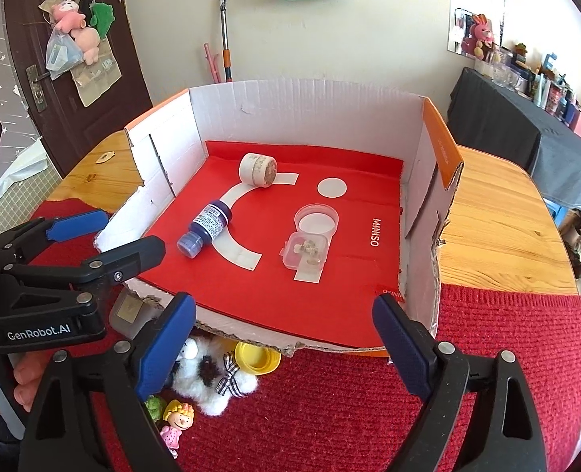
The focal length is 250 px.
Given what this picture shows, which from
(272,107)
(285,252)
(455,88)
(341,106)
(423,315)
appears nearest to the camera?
(423,315)

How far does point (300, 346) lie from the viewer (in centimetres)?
11.5

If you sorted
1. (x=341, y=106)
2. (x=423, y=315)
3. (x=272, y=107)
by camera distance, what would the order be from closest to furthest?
(x=423, y=315), (x=341, y=106), (x=272, y=107)

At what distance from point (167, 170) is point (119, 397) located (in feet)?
0.865

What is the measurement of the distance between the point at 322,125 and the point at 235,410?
27.9cm

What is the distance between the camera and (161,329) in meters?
0.078

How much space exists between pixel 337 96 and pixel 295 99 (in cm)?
4.7

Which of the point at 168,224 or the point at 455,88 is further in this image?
the point at 455,88

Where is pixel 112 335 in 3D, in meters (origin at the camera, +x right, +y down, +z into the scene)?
(-0.163, 0.094, 0.171)

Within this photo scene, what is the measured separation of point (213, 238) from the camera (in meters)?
0.219

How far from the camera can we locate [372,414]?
12.9 cm

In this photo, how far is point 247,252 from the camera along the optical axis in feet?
0.719

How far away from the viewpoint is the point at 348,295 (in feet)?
0.593

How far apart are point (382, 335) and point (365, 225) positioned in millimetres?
145

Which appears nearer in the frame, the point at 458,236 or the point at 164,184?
the point at 458,236

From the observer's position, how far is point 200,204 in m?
0.265

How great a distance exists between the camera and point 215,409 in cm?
13.0

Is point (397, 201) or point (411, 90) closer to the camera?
point (397, 201)

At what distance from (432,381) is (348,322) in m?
0.107

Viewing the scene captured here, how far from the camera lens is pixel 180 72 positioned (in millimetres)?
1119

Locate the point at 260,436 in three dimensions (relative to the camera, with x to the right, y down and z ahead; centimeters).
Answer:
(-1.9, 13.6, 12.5)

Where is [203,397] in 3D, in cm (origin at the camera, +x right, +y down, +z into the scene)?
(-5.8, 11.0, 13.4)

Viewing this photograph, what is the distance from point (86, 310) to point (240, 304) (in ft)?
0.413
